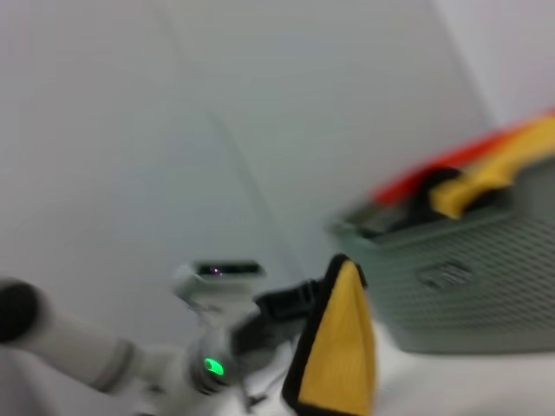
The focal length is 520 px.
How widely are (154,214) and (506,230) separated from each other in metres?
0.51

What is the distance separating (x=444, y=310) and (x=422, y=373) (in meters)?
0.08

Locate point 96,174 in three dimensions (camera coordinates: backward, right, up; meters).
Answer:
(-0.783, -0.277, 0.051)

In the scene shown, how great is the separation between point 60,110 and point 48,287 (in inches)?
10.17

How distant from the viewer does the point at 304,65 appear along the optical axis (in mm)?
853

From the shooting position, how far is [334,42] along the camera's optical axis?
865mm

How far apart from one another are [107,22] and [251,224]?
1.227ft

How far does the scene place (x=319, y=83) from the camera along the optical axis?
0.86 metres

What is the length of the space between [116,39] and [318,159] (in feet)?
1.18

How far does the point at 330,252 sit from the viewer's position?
0.86m

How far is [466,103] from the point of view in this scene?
2.992ft

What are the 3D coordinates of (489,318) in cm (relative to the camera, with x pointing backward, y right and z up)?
(-54.6, 21.2, -11.3)

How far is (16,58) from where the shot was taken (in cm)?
77.0

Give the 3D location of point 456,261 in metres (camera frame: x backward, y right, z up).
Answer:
(-0.547, 0.180, -0.054)

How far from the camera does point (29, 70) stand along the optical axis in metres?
0.77

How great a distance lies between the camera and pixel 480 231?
1.673ft

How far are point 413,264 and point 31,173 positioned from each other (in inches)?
21.65

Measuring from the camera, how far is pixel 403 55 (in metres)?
0.89
